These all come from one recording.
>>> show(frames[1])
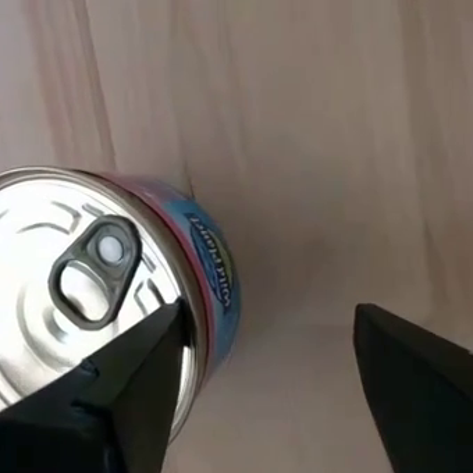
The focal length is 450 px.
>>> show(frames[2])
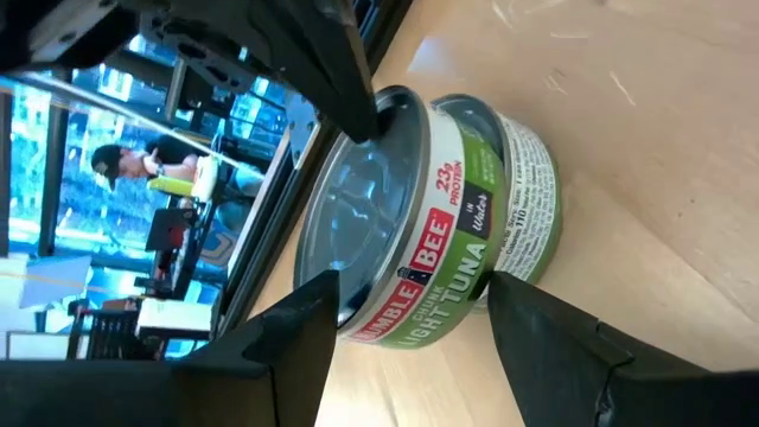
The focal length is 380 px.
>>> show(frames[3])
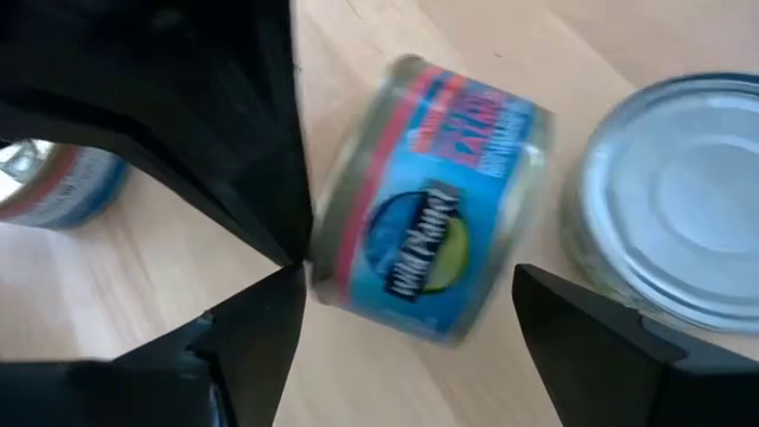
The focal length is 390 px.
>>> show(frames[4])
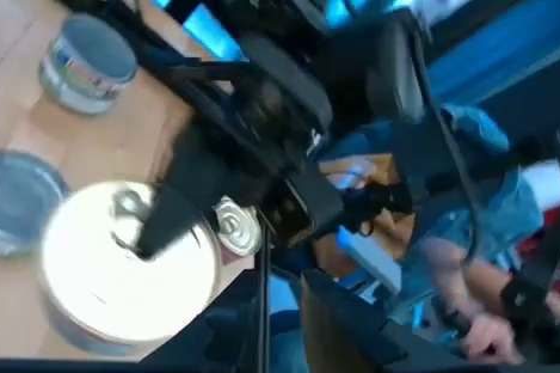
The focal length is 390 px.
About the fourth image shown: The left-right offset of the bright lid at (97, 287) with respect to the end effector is 0.078 m to the left.
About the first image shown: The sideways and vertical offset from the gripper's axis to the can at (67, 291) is 0.049 m to the left and 0.008 m up.
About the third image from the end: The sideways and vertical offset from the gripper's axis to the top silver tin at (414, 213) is 0.002 m to the left and 0.022 m up.
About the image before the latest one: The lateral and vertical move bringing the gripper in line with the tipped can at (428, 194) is 0.002 m to the right and 0.028 m up.
